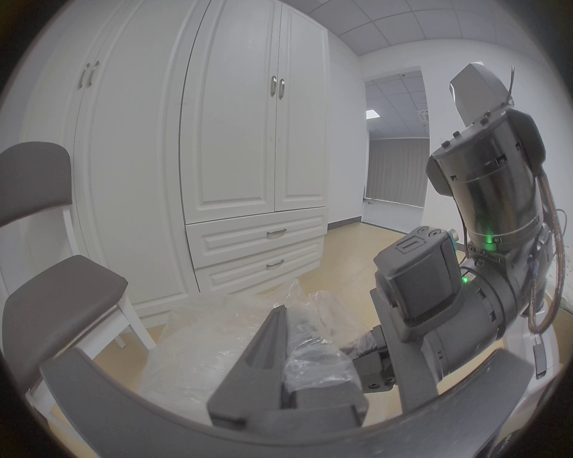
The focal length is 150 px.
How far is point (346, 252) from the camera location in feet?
4.40

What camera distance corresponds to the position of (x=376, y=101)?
293.0 cm

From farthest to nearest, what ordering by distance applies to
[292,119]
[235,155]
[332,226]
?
[332,226]
[292,119]
[235,155]

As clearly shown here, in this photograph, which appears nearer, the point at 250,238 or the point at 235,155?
the point at 235,155

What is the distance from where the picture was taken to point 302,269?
98.3 centimetres

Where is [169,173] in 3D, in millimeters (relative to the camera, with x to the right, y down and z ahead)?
(-398, -191, 429)

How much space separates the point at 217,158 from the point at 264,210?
298 millimetres

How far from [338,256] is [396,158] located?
20.514 ft

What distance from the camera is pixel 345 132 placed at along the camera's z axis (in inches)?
68.27

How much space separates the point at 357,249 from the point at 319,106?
1.21 metres

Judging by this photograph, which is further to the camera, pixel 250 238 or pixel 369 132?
pixel 369 132

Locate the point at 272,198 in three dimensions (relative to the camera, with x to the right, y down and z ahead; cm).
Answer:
(-6.5, -14.5, 71.1)

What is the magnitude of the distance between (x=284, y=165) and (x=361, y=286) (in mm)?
820

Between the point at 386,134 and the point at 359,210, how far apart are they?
492.1 cm

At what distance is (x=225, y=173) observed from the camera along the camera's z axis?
1.817 feet

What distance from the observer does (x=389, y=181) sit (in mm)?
5455

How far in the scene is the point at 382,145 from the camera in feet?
17.48

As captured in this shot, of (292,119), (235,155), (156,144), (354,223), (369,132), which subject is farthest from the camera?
(369,132)

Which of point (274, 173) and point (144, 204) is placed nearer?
point (144, 204)

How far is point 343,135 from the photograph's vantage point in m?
1.72

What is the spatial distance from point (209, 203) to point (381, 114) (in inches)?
215.43

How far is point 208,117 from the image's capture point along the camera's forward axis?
17.69 inches

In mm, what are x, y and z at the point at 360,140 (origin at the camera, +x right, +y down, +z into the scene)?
(1108, -1327, 1986)
